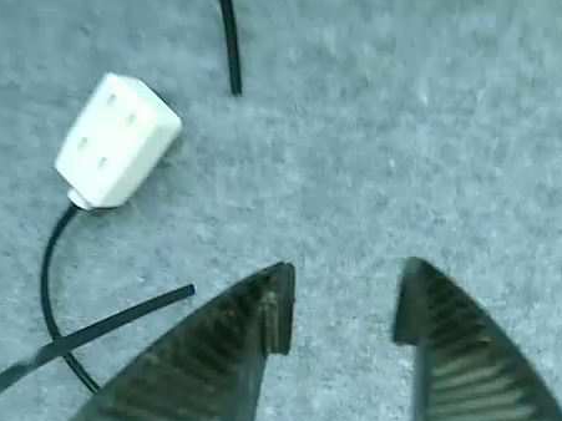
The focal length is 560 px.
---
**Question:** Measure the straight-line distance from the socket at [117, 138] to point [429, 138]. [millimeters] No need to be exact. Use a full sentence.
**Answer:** The 3D distance between the socket at [117, 138] and point [429, 138] comes to 129 millimeters.

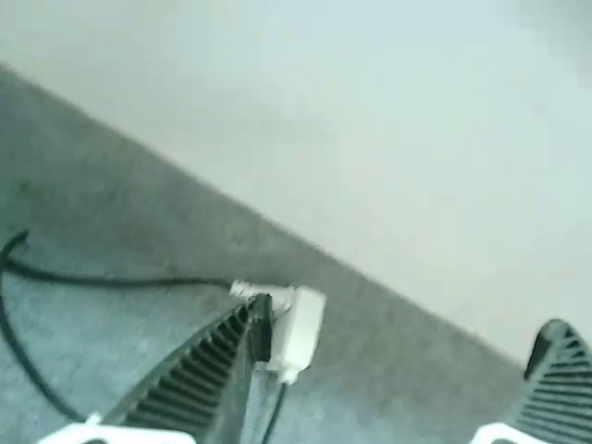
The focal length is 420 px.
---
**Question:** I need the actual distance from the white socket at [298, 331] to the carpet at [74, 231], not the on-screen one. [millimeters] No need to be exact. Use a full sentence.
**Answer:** The estimated distance from the carpet at [74, 231] to the white socket at [298, 331] is 138 millimeters.

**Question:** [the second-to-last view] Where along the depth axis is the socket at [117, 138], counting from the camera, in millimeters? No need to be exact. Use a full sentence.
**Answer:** Relative to the camera, the socket at [117, 138] sits at a depth of 228 millimeters.

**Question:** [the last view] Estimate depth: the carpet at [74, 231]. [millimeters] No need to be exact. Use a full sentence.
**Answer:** Measured from the camera, the carpet at [74, 231] is 235 millimeters away.

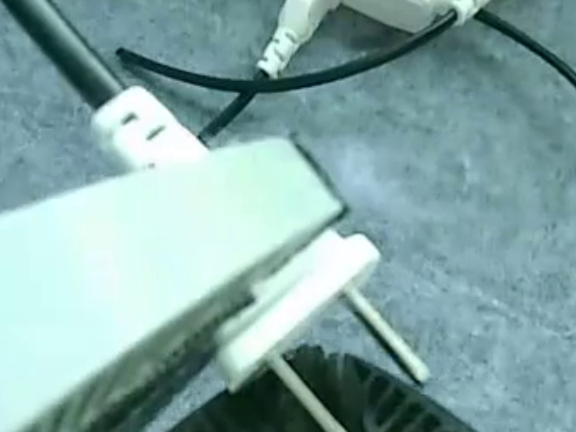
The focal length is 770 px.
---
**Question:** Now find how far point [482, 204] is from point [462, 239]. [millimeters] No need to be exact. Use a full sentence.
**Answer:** In the real scene, point [462, 239] and point [482, 204] are separated by 14 millimeters, point to point.

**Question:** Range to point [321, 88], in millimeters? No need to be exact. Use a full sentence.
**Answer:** Point [321, 88] lies at roughly 269 millimeters from the camera.

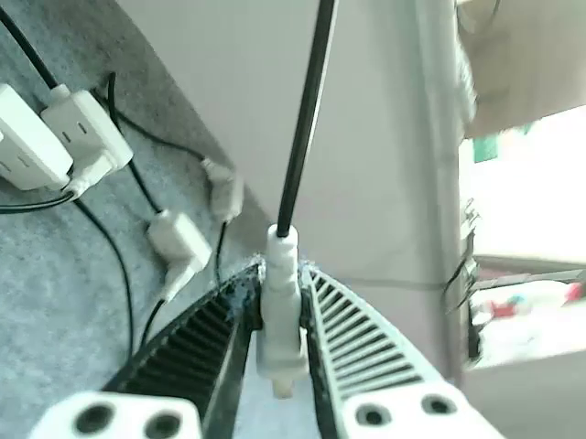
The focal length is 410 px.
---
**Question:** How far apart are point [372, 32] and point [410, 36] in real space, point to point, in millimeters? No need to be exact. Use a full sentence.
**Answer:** Between point [372, 32] and point [410, 36], the distance is 36 millimeters.

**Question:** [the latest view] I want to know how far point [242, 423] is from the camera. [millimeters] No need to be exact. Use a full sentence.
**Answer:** Point [242, 423] appears at a camera distance of 381 millimeters.

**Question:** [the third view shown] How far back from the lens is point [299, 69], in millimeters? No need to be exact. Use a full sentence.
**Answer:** Seen from the camera, point [299, 69] lies at a depth of 272 millimeters.

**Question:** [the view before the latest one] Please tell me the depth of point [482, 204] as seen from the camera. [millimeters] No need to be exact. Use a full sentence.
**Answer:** The depth at point [482, 204] is 251 millimeters.

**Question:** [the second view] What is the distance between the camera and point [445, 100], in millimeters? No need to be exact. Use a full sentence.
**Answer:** Measured from the camera, point [445, 100] is 201 millimeters away.

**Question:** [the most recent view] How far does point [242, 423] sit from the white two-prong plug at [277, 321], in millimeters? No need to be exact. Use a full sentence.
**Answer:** The direct distance between the white two-prong plug at [277, 321] and point [242, 423] works out to 312 millimeters.

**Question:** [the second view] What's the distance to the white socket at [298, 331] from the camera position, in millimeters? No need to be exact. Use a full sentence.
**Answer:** The white socket at [298, 331] appears at a camera distance of 239 millimeters.

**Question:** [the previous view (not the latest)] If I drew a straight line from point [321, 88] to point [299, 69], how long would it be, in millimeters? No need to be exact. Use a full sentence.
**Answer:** The estimated distance from point [299, 69] to point [321, 88] is 11 millimeters.

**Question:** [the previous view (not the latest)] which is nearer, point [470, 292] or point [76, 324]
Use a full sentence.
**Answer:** Looking at point [470, 292] and point [76, 324], what sits nearer the lens is point [76, 324].

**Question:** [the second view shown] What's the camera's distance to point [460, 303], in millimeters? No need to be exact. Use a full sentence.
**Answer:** Along the camera's viewing axis, point [460, 303] is 316 millimeters out.

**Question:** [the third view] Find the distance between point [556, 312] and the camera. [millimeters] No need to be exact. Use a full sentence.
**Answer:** The distance from the camera to point [556, 312] is 239 millimeters.

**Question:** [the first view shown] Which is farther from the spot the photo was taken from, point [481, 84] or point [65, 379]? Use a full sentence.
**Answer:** In terms of distance to the camera, between point [481, 84] and point [65, 379] the larger belongs to point [65, 379].

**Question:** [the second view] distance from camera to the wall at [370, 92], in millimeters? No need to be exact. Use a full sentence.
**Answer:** The photo places the wall at [370, 92] at a depth of 211 millimeters.

